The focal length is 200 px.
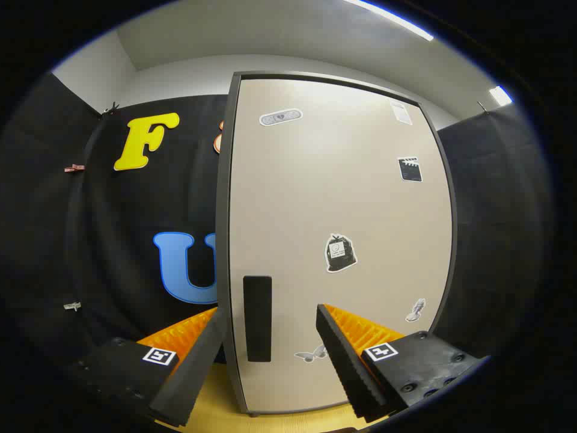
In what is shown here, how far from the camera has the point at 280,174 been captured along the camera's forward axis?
244 mm

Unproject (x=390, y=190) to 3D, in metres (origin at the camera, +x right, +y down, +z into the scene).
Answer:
(0.146, -0.043, 0.252)

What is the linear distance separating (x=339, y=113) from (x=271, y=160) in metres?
0.148

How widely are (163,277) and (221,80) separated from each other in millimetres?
1038

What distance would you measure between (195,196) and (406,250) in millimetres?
611

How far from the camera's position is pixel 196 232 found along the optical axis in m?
0.589

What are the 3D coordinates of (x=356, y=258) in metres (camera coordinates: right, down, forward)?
(0.087, 0.060, 0.235)

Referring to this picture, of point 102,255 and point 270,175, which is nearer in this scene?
point 270,175

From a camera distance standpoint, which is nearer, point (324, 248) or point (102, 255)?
point (324, 248)

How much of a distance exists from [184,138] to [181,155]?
0.286 ft

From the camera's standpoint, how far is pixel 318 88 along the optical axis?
27.2 centimetres

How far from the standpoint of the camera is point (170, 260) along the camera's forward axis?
21.73 inches

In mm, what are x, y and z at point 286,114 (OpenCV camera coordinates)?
(1, -175, 258)

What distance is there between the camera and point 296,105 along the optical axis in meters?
0.262

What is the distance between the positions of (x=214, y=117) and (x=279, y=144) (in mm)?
589

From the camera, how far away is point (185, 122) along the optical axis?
61.5cm

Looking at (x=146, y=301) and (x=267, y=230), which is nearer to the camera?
(x=267, y=230)

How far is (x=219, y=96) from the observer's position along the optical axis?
0.659m

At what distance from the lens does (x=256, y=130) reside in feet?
0.823

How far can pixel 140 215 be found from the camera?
54.3cm

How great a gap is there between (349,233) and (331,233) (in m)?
0.024
